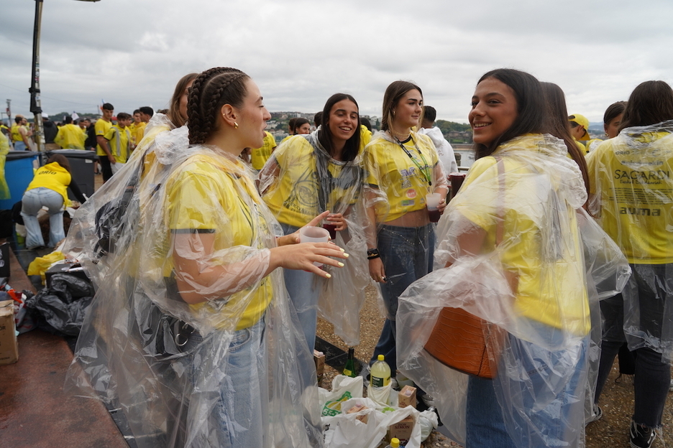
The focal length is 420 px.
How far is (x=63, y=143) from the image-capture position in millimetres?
10375

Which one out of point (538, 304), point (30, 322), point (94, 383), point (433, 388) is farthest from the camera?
point (30, 322)

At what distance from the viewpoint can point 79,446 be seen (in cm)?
216

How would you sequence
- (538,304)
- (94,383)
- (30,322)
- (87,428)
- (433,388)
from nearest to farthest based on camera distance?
(538,304) → (433,388) → (94,383) → (87,428) → (30,322)

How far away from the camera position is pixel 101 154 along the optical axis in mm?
8211

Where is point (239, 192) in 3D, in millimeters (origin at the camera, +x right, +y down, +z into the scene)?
(-331, -109, 1442)

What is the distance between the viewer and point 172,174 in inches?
53.6

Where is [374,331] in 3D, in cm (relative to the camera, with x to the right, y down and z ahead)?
(31, 89, 351)

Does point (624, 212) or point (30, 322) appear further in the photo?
point (30, 322)

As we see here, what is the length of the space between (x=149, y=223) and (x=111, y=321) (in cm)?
48

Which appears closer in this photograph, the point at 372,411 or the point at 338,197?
the point at 372,411

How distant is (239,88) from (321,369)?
186cm

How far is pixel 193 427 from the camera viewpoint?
1317 mm

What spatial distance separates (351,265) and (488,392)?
1468 millimetres

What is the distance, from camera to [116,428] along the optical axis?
7.50 feet

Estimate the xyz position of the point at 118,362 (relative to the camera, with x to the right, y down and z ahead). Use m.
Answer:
(-0.82, 0.52, 1.58)

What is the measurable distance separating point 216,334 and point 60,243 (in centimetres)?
410

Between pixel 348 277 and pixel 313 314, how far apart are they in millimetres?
357

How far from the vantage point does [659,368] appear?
7.18 feet

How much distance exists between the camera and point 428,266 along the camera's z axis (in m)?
2.81

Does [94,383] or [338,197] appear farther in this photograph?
[338,197]

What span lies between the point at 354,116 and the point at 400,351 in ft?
5.11

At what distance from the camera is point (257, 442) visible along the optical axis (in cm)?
141
